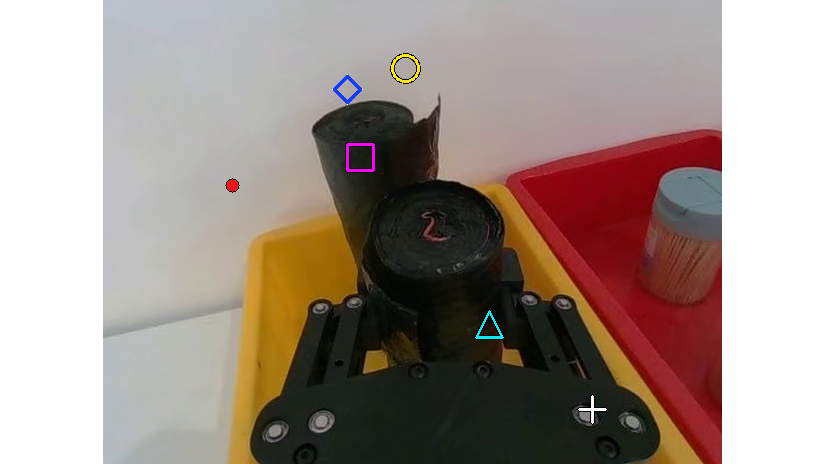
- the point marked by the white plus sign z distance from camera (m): 0.105
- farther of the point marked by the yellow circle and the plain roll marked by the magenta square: point marked by the yellow circle
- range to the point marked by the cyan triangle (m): 0.161
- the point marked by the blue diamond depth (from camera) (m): 0.286
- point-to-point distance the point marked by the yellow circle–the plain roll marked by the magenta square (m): 0.114
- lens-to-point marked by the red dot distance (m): 0.308
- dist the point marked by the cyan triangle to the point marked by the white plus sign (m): 0.058
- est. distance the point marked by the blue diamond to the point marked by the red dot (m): 0.102
